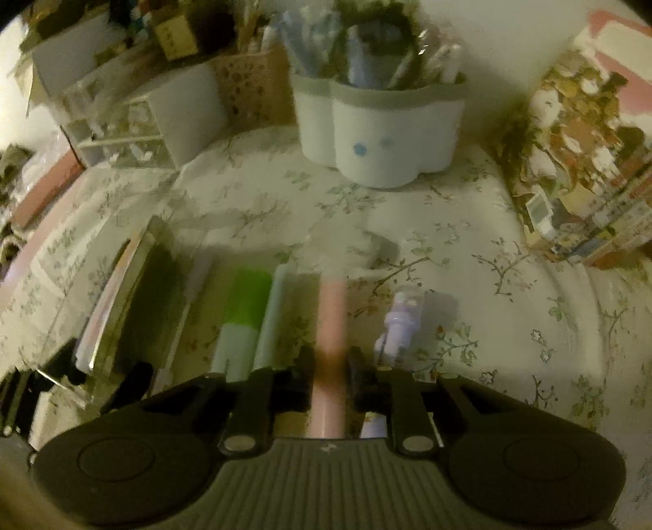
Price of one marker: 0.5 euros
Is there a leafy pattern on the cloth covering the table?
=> Yes, there is.
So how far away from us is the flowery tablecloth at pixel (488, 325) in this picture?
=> Approximately 171mm.
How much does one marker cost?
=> 0.5 euros
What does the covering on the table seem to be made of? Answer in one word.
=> Fabric
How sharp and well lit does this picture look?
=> It is rather dim and soft, with blurry details.
